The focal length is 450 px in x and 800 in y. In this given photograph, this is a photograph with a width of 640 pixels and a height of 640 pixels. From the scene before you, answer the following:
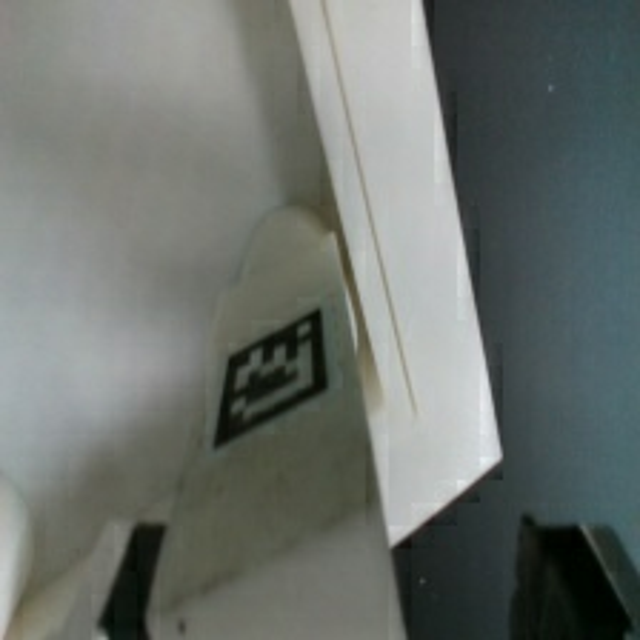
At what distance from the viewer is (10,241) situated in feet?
0.44

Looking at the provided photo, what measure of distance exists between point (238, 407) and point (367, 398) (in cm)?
6.1

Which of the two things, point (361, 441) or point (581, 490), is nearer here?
point (361, 441)

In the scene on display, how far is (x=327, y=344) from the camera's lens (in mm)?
82

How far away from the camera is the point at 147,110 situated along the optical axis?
5.06 inches

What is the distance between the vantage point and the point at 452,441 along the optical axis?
0.429ft

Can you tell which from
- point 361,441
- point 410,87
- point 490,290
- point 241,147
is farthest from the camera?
point 490,290

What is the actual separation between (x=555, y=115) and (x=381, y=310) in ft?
0.23

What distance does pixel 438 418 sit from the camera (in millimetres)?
129

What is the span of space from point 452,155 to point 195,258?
0.08m

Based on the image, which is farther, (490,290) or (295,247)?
(490,290)

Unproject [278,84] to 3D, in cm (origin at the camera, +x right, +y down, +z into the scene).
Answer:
(-1.3, -3.7, 13.0)

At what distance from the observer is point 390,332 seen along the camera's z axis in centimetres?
12.2

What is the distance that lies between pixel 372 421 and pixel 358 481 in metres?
0.07

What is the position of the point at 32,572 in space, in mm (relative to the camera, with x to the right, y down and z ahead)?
(-101, 50, 156)

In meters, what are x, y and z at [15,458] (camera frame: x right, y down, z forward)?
(-0.101, 0.026, 0.147)

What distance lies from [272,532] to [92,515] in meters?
0.12

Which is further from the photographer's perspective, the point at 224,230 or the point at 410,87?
the point at 224,230

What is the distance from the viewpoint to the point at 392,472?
0.429 ft

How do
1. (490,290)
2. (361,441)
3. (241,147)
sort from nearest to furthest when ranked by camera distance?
(361,441)
(241,147)
(490,290)

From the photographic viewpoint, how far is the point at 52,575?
157 mm

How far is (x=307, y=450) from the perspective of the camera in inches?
2.59

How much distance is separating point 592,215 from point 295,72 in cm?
10.2
